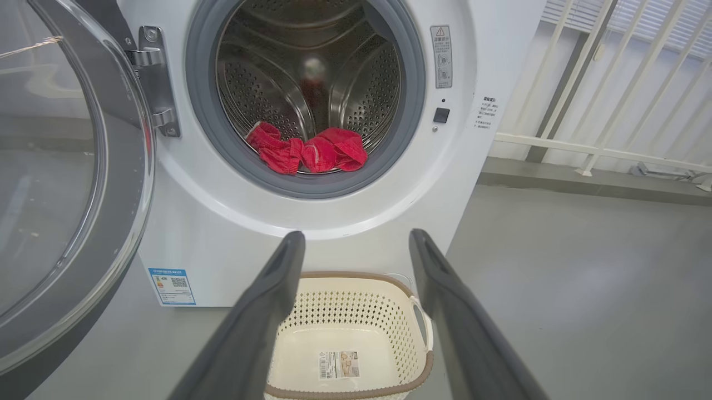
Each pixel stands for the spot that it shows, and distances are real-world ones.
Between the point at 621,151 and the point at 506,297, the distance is 138.9 cm.
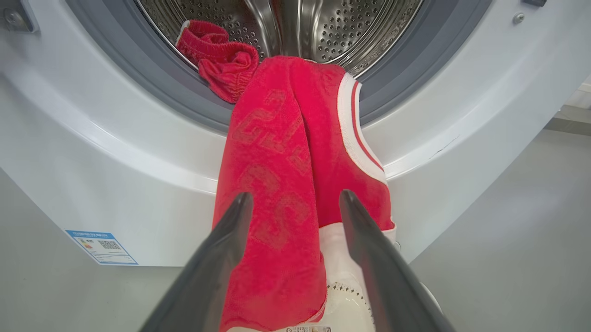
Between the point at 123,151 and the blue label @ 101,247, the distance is 24.4 cm.
